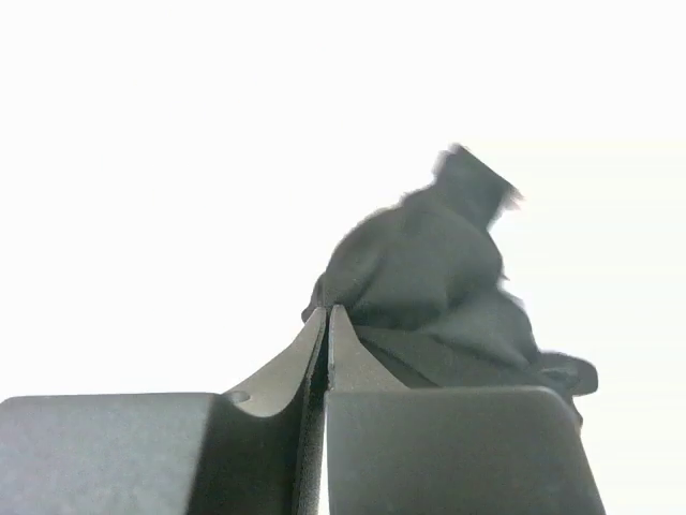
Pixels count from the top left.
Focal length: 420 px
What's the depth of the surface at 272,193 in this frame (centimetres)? 40.3
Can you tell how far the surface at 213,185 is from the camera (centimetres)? 36.3
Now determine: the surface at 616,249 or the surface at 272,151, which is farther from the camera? surface at 272,151
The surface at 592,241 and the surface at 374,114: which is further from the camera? surface at 374,114
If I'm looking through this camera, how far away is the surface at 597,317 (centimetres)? 29.9
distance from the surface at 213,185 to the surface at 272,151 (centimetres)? 6.0
